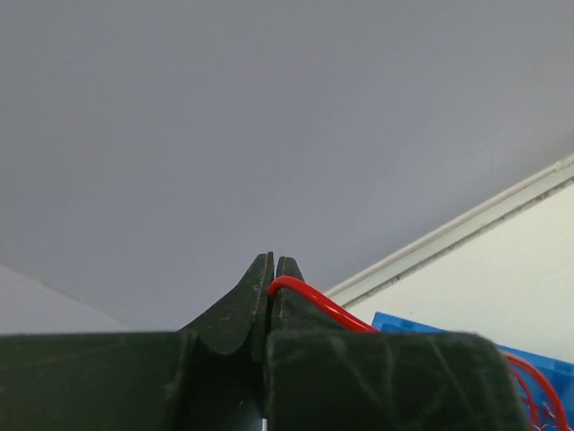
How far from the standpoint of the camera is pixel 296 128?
373 mm

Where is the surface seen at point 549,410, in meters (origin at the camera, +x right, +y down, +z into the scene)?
(0.255, 0.190, 0.363)

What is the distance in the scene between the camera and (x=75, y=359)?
0.03 m

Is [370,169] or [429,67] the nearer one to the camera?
[429,67]

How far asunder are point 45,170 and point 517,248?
0.55 meters

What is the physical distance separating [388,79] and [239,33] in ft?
0.50

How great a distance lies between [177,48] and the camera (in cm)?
28.9

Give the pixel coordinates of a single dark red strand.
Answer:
(314,299)

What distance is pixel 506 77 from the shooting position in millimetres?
416

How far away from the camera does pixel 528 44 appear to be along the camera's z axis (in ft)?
1.29

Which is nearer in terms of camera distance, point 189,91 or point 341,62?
point 189,91

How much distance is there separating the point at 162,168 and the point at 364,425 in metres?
0.35

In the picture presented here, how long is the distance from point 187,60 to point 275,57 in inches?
2.82

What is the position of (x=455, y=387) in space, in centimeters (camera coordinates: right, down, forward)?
(1.4, 1.4, 3.0)

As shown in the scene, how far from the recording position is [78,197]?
0.34 meters

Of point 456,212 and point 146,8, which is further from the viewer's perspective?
point 456,212

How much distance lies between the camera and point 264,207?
429 mm

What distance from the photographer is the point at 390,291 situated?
1.775 feet
